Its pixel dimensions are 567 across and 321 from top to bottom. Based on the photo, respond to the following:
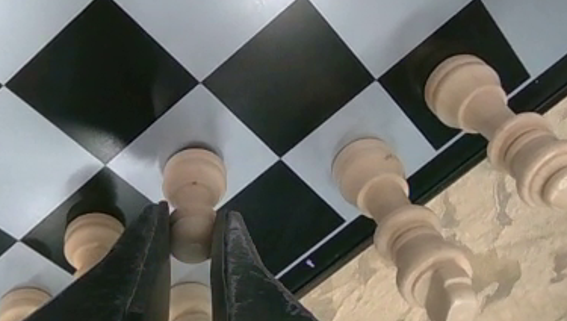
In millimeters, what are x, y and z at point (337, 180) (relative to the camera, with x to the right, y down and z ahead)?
(14, 5, 175)

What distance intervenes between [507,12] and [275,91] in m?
0.06

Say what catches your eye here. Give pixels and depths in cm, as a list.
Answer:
- light tan pawn (194, 193): 15.3 cm

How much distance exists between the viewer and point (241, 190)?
0.570ft

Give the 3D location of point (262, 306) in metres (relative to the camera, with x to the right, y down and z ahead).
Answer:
(-0.003, 0.019, 0.089)

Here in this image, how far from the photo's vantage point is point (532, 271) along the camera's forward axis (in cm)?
25.2

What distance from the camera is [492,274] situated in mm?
247

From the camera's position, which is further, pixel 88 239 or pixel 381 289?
pixel 381 289

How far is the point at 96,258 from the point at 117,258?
2.31 inches

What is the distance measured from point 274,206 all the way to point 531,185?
2.70 inches

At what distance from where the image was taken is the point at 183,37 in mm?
145

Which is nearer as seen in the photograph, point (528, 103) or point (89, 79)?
point (89, 79)

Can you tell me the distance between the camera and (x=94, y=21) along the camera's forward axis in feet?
0.45

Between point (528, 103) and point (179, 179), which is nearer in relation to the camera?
point (179, 179)

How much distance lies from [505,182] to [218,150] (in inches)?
4.18

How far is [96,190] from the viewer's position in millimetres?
162

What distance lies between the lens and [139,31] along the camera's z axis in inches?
5.59

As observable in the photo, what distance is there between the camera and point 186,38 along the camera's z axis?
5.74 inches
